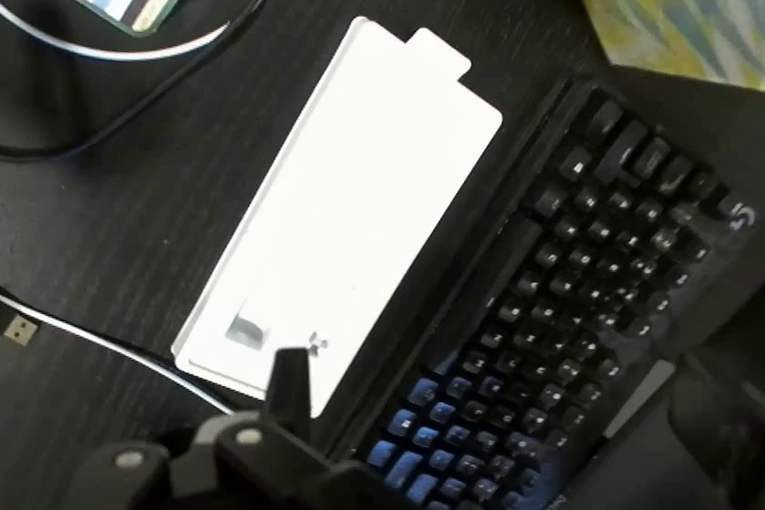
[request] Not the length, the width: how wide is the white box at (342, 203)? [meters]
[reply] 0.098
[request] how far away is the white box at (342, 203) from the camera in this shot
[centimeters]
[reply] 37.1
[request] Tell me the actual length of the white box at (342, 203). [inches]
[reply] 8.9
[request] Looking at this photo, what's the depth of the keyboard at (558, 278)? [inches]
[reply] 15.5
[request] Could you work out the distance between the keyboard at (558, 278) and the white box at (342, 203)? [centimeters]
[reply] 13.4
